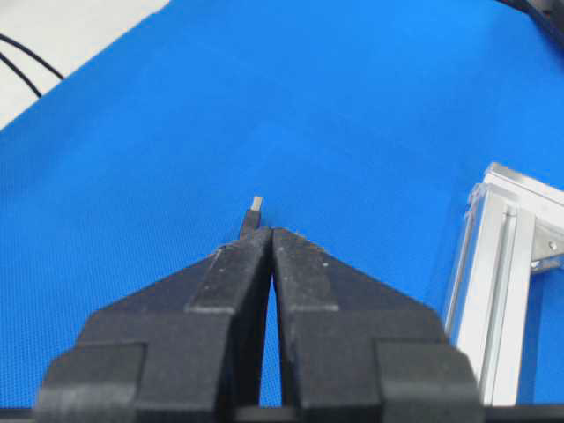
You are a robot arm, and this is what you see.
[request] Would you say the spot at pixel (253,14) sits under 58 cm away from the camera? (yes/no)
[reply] yes
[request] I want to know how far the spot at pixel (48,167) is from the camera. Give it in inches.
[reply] 11.6 in
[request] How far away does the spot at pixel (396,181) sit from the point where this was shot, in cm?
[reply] 34.2 cm
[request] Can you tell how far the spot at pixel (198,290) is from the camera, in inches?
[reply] 3.6 in
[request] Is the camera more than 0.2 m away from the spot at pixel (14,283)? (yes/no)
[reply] yes
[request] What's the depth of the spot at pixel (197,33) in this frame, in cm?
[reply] 40.2 cm
